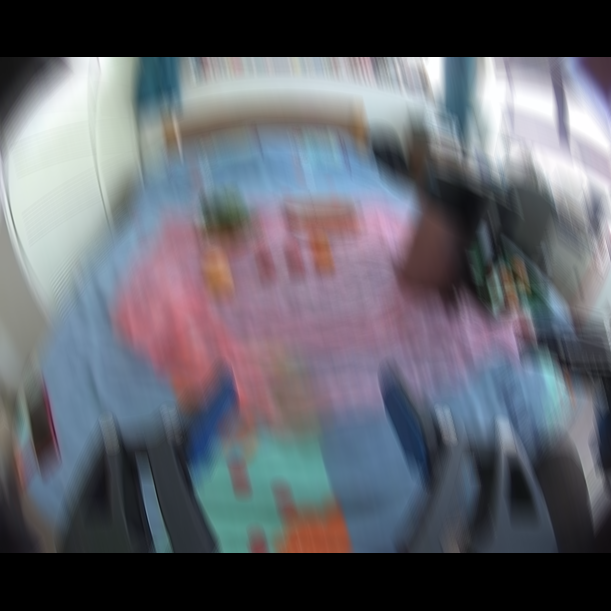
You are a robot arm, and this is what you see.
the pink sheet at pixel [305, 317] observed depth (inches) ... 13
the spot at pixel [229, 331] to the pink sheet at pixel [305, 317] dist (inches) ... 4
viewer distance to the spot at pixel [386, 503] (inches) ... 6
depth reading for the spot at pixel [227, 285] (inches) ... 15
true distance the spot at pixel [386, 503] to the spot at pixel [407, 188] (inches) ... 78
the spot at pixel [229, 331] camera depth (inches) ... 12
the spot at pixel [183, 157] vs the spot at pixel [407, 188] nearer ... spot at pixel [183, 157]
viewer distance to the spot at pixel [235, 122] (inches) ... 48
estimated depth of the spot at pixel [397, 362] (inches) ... 11
